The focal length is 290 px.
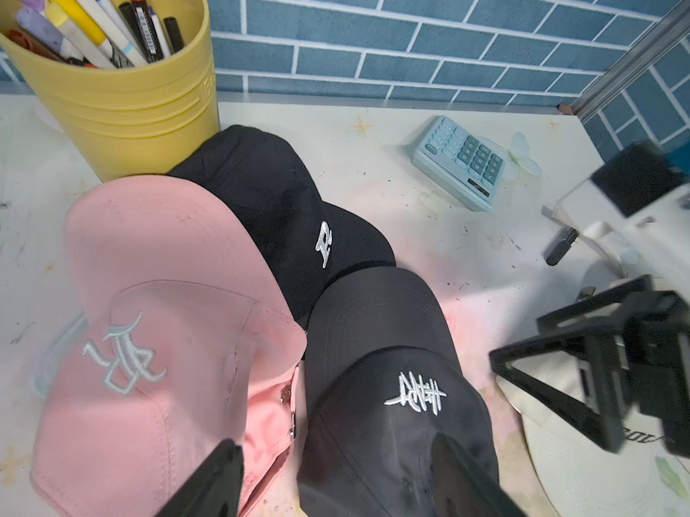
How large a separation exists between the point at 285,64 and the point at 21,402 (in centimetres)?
41.4

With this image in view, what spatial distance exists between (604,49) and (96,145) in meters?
0.726

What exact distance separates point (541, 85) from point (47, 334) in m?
0.772

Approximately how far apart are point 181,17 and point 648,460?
63.5cm

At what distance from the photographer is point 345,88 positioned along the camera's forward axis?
443 millimetres

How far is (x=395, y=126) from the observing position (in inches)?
17.02

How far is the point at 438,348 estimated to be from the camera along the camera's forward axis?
268 mm

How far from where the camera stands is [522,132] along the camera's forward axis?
0.524m

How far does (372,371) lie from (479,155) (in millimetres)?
349

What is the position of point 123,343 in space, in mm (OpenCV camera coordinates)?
(-129, 46, 163)

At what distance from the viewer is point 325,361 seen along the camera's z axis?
23.4cm

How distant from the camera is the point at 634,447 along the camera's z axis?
0.340 m

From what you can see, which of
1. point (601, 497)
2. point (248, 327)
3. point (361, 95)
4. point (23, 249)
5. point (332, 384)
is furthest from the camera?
point (361, 95)

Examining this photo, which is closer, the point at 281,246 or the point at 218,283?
the point at 218,283

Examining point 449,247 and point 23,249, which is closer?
point 23,249

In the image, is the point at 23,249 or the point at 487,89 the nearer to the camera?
the point at 23,249

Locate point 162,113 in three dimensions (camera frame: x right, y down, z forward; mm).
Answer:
(-122, -89, 195)

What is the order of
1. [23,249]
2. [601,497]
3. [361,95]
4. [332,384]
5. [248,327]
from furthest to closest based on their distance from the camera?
[361,95]
[601,497]
[23,249]
[332,384]
[248,327]

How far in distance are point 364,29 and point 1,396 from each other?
1.630 feet

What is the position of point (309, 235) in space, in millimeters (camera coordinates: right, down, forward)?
(-30, -16, 244)

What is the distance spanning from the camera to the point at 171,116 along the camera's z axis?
0.659 feet

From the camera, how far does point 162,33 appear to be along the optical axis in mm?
236

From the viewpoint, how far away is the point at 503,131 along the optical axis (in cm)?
50.6
